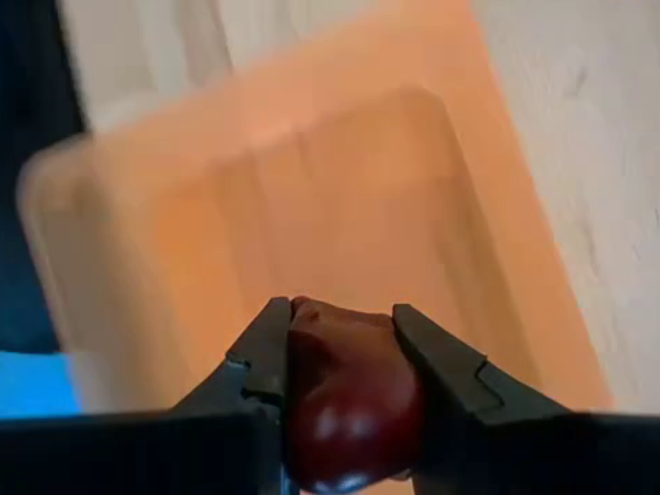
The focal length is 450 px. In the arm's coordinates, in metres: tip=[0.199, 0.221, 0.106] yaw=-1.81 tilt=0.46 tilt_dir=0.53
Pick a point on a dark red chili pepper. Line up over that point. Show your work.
Dark red chili pepper: pixel (345, 399)
Spot straight below the gripper: (354, 321)
Offset right in the image ≈ 0.008 m (measured parallel to the ground, though from here the point appears left of the landing spot)
Offset up in the image ≈ -0.004 m
Image right, in the arm's axes = (cos(yaw), sin(yaw)) = (cos(-1.81), sin(-1.81)) = (-0.237, -0.972)
Image up, in the arm's axes = (-sin(yaw), cos(yaw)) = (0.972, -0.237)
Move = offset right × image right + offset up × image up = 0.008 × (-0.237, -0.972) + (-0.004) × (0.972, -0.237) = (-0.006, -0.007) m
Target = tip + move = (0.199, 0.221) + (-0.006, -0.007) = (0.193, 0.214) m
Distance to move = √((-0.006)² + (-0.007)²) = 0.009 m
Lined up before the move (within 0.02 m)? 0.009 < 0.02, so yes
